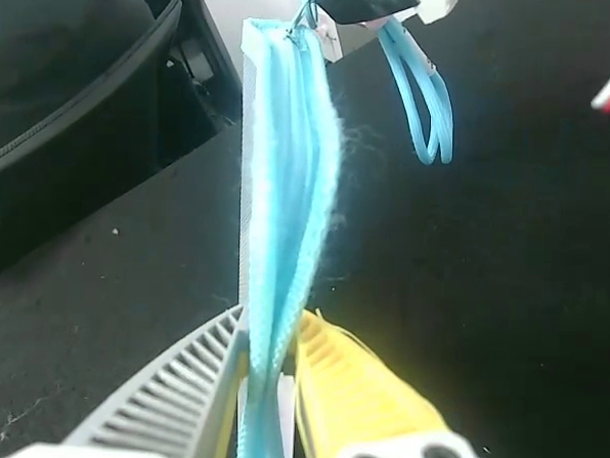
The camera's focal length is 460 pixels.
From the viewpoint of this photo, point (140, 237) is 18 inches away.
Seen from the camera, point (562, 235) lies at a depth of 12 inches.
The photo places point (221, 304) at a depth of 14 inches.
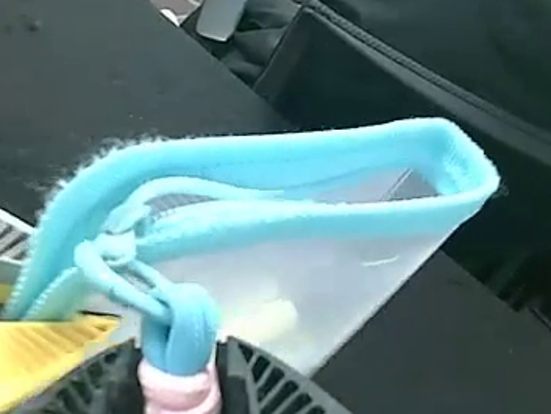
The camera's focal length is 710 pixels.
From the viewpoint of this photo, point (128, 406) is 5 inches away.
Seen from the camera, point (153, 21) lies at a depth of 24 inches.
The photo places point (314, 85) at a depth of 24 inches.
